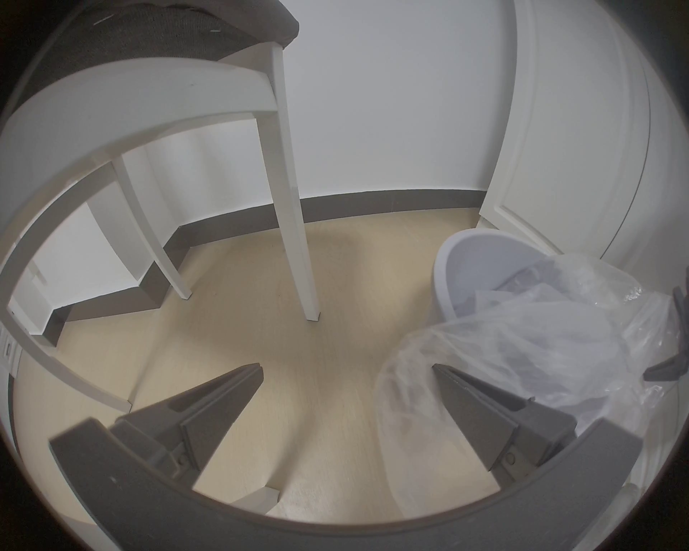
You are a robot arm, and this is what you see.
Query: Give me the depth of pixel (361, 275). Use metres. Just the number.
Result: 0.474
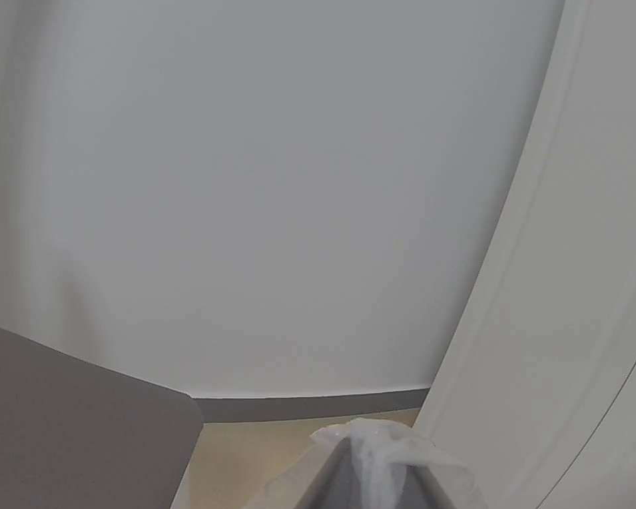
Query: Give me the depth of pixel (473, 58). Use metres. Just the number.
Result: 0.745
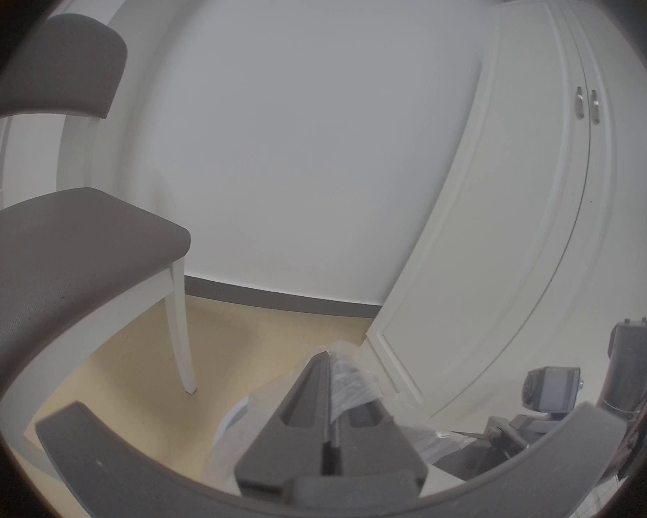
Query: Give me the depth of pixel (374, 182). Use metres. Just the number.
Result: 0.661
